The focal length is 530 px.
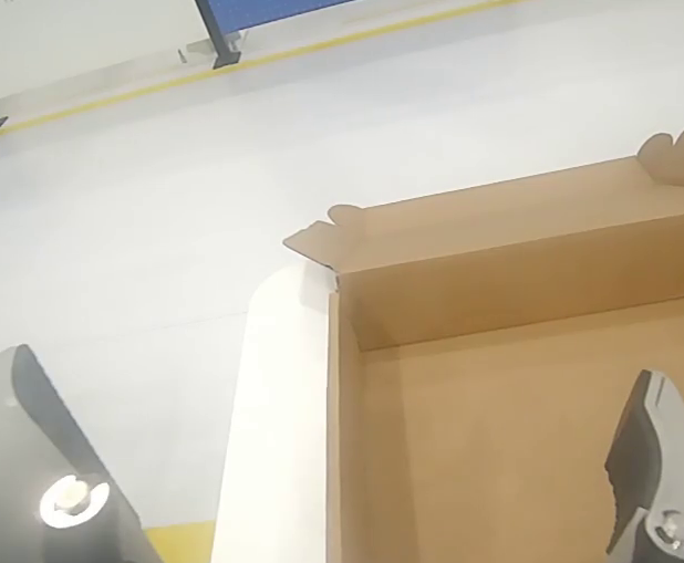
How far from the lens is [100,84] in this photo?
3184 millimetres

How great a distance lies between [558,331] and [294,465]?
21.3 centimetres

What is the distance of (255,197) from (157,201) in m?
0.437

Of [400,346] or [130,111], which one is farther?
[130,111]

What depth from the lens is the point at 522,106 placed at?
1974 millimetres

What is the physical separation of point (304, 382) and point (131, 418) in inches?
45.54

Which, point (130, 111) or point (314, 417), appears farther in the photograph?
point (130, 111)

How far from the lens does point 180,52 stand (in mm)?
3133

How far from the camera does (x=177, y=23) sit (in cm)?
295.6

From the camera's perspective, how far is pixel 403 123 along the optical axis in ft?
6.883

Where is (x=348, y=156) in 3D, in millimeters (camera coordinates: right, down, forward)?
(25, -457, 2030)

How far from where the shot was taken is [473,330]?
39.5 centimetres

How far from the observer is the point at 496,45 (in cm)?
240.0

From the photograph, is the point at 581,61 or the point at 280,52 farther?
the point at 280,52

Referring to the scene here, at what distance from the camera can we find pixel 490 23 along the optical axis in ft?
8.511

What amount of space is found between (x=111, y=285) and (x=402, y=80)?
145.9 cm

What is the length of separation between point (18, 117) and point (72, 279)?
6.158 feet

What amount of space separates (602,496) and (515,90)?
2053mm

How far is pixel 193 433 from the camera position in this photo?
51.46 inches

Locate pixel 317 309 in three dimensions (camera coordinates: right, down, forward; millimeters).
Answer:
(-21, 24, 463)

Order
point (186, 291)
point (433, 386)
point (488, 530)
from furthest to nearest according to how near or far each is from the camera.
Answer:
point (186, 291)
point (433, 386)
point (488, 530)

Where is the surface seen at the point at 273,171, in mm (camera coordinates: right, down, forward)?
(-256, -412, 2103)

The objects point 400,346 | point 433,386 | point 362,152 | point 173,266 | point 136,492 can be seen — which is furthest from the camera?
point 362,152
